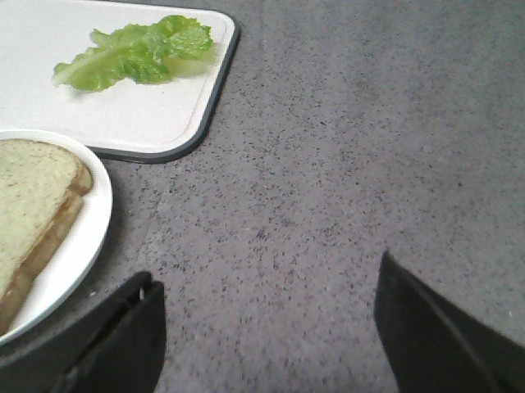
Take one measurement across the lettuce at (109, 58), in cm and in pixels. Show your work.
Real size ~ 14.9 cm
Endpoints: (54, 69), (212, 40)
Apparent size = sqrt((212 - 54)**2 + (69 - 40)**2) = 161 px
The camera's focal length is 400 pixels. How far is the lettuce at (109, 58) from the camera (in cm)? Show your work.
Distance = focal length * real size / apparent size = 400 * 14.9 / 161 = 37.0 cm
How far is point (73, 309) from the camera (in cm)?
26.0
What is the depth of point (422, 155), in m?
0.351
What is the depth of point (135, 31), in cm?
44.0
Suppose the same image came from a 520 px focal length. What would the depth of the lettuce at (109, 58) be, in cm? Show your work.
Distance = focal length * real size / apparent size = 520 * 14.9 / 161 = 48.1 cm
